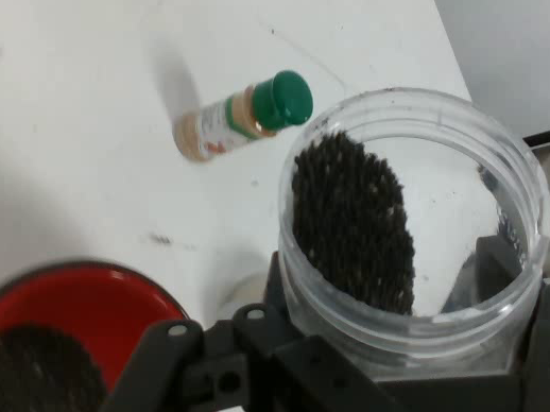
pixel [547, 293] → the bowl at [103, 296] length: 24.5 cm
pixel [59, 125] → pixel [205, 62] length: 14.2 cm
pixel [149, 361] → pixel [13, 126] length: 28.0 cm
